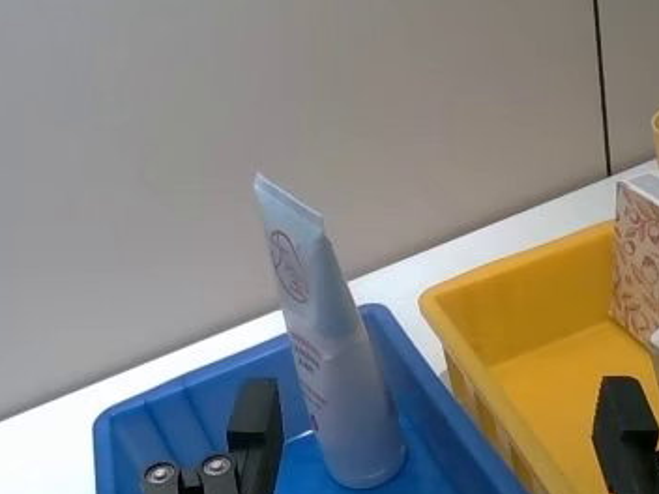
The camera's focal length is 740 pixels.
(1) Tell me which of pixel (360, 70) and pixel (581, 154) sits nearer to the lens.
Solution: pixel (360, 70)
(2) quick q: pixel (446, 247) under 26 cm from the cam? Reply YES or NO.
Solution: NO
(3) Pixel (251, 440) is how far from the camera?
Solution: 15.8 cm
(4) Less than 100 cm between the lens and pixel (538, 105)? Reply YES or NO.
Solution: YES
